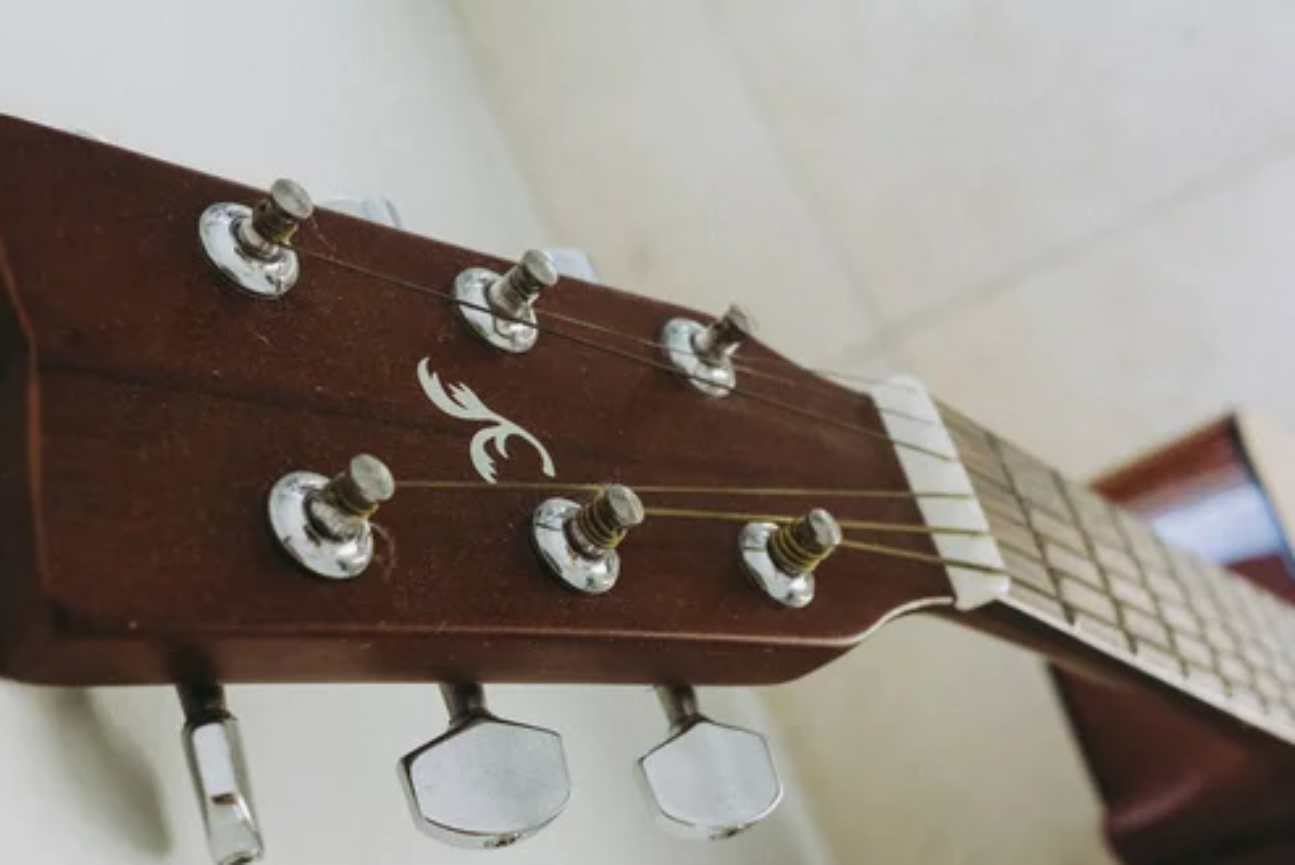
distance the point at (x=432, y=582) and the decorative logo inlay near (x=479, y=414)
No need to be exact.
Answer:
5cm
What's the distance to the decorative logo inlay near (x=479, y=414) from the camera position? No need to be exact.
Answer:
43cm
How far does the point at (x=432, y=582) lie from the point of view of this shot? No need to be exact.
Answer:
39cm
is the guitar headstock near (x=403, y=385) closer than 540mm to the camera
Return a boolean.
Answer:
true
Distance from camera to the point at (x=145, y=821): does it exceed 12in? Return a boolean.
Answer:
true
